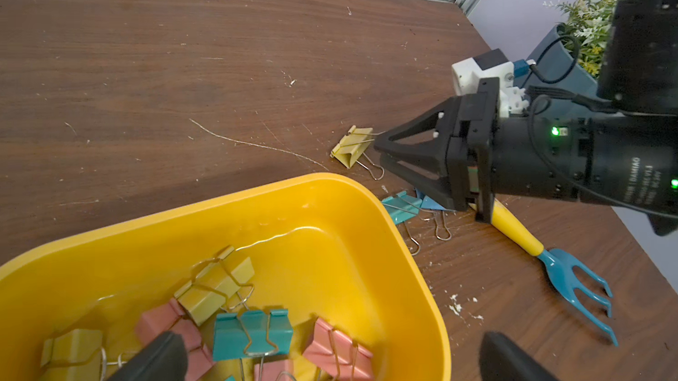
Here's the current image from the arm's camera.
[request] If the camera were focused on the teal binder clip at [253, 333], would switching to the yellow binder clip at [347, 151] mean focusing nearer?
1: no 2: yes
[reply] 1
[request] A robot ignoring depth compares the image sizes of the yellow binder clip at [347, 151] and the teal binder clip at [253, 333]. Would it overestimate or underestimate the true size of the yellow binder clip at [347, 151] relative to the teal binder clip at [253, 333]?
1: overestimate 2: underestimate
[reply] 2
